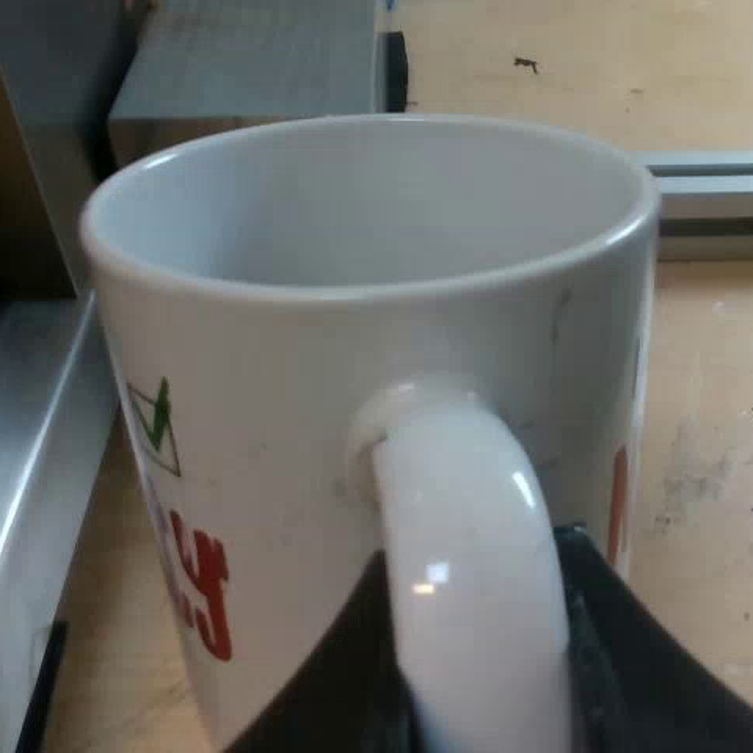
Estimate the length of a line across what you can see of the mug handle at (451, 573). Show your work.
Real size ~ 1.6 cm
Edges: (390, 583), (556, 558)
Apparent size = sqrt((556 - 390)**2 + (583 - 558)**2) = 168 px
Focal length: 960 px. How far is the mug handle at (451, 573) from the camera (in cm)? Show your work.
Depth = focal length * real size / apparent size = 960 * 1.6 / 168 = 9.1 cm
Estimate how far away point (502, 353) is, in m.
0.112
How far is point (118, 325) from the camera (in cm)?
11.9
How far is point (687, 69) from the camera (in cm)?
48.2
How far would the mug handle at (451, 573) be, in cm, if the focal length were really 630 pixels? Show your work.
Depth = focal length * real size / apparent size = 630 * 1.6 / 168 = 6.0 cm
